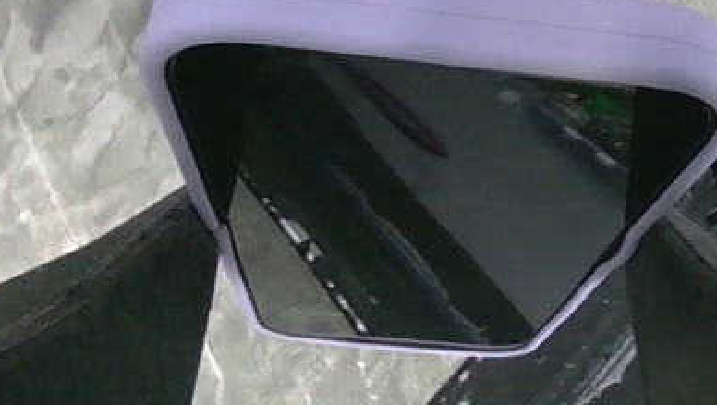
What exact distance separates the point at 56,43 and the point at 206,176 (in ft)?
0.52

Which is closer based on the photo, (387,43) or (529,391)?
(387,43)

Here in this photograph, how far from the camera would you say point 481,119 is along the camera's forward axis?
0.10 m

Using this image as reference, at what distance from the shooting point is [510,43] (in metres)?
0.09

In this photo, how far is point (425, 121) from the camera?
10.5 cm

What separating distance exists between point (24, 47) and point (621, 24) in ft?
0.70

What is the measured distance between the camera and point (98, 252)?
0.12 meters

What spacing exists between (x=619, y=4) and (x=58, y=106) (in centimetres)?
21.3

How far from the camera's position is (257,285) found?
0.519 ft

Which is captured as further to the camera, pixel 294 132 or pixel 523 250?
pixel 523 250

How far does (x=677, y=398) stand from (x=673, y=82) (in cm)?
4.9

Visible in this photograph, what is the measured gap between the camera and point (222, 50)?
0.10m

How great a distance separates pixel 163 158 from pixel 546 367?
0.20 metres

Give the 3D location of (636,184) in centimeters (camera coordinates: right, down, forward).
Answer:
(4.0, -0.3, 11.1)

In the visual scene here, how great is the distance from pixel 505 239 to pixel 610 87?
47 mm

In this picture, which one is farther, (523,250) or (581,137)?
(523,250)

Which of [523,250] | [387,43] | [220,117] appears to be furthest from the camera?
[523,250]

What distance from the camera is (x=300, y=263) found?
0.487 feet

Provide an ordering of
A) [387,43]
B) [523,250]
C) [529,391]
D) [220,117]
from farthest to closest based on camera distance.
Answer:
[529,391]
[523,250]
[220,117]
[387,43]

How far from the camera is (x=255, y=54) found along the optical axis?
0.10 metres

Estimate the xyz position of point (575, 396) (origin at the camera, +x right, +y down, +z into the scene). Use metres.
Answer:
(0.105, 0.093, 0.384)

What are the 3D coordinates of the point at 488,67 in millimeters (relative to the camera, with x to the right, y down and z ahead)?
(15, -15, 87)

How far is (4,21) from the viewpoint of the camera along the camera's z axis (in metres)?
0.25
